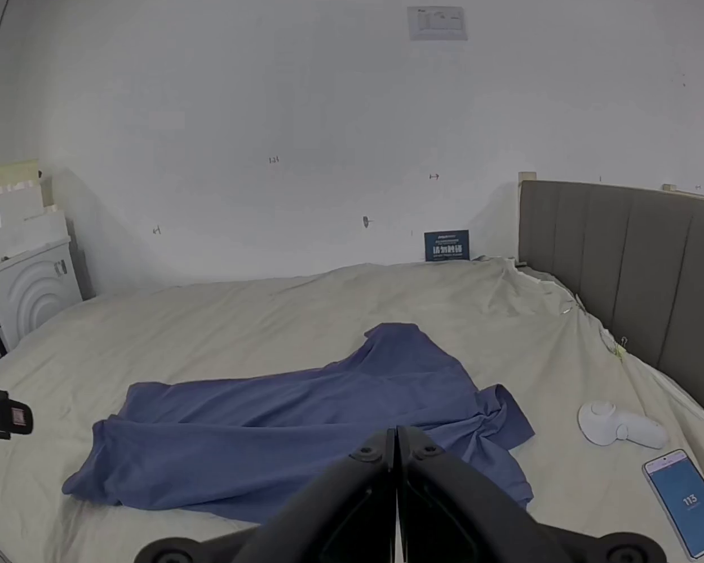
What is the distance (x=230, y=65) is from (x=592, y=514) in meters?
1.627

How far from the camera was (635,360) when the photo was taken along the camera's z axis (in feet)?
1.194

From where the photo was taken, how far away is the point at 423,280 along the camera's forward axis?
967mm

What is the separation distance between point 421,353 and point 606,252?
1.433ft

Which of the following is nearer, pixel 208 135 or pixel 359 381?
pixel 359 381

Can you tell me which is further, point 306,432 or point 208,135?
point 208,135

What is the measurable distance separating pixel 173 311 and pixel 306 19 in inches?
46.83

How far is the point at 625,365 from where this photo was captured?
1.241 ft

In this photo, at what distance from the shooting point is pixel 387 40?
0.996 meters

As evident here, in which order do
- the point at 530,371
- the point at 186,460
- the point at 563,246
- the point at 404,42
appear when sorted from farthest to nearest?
the point at 404,42 > the point at 563,246 > the point at 530,371 > the point at 186,460

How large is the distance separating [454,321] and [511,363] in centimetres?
20.0

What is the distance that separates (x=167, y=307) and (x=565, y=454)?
1180mm

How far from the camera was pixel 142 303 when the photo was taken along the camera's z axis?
113.1 centimetres

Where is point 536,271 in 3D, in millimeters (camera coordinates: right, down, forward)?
(545, -35, 843)

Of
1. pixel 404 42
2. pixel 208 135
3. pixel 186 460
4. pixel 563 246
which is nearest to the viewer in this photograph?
pixel 186 460

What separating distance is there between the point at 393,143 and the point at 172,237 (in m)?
1.041

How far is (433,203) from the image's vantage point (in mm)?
1169

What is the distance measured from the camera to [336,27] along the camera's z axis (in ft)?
3.273

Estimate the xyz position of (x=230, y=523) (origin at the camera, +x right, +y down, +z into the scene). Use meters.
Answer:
(-0.154, 0.276, 0.290)

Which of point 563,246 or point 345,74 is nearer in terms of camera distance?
point 563,246

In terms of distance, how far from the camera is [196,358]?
0.662 m

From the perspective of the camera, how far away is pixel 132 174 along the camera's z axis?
1266 millimetres

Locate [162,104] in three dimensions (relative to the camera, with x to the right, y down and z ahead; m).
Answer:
(-0.880, -0.784, 1.155)
